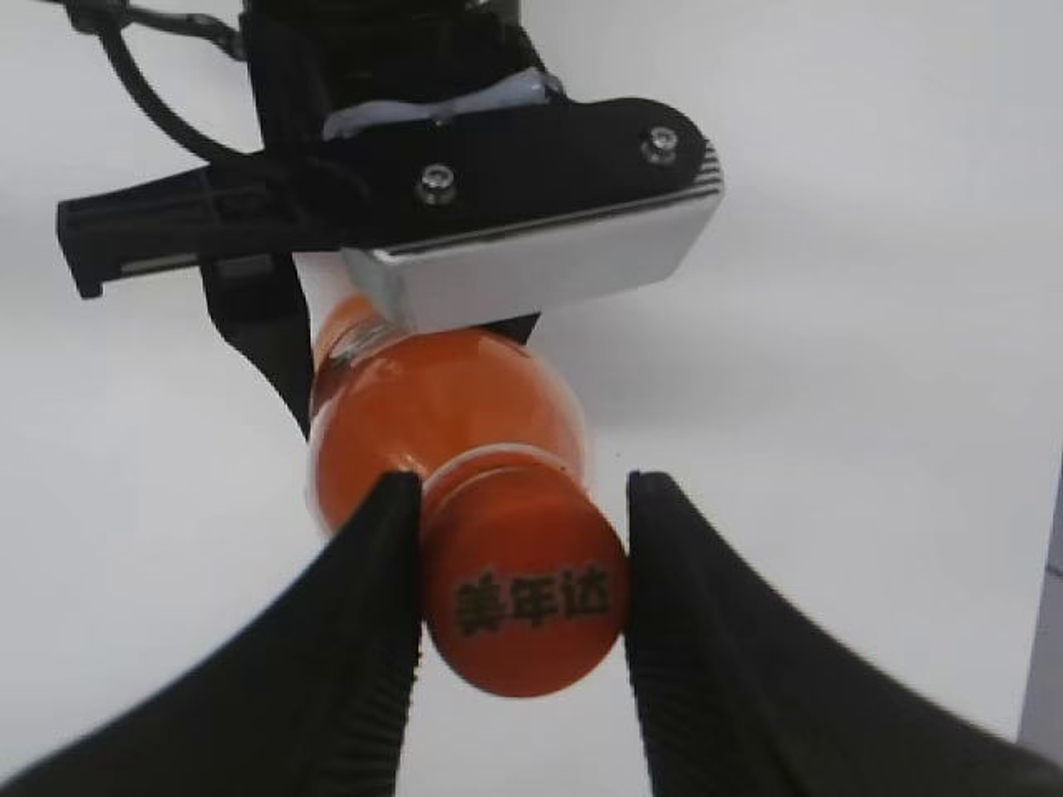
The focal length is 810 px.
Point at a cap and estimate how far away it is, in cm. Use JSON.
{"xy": [525, 563], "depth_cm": 10.6}
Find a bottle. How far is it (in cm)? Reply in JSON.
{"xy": [459, 407], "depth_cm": 16.0}
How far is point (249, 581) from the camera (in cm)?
34.0
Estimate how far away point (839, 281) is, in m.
0.395
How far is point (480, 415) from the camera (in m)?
0.159
